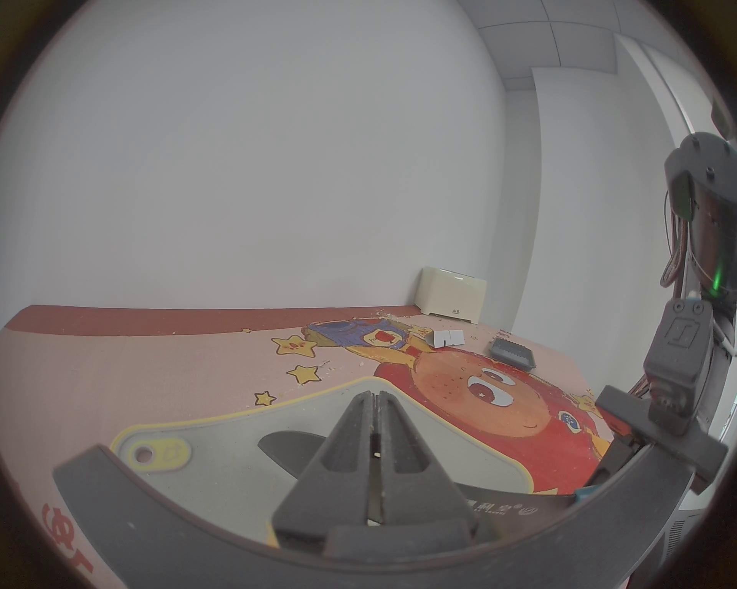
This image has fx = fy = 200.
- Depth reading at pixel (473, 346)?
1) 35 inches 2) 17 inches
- 2
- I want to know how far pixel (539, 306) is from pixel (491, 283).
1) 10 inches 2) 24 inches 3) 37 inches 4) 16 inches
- 4
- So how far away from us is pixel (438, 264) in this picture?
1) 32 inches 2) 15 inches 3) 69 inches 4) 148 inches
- 1
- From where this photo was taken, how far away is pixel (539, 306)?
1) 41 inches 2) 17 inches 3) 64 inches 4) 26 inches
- 1
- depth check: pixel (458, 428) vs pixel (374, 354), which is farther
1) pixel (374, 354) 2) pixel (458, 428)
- 1
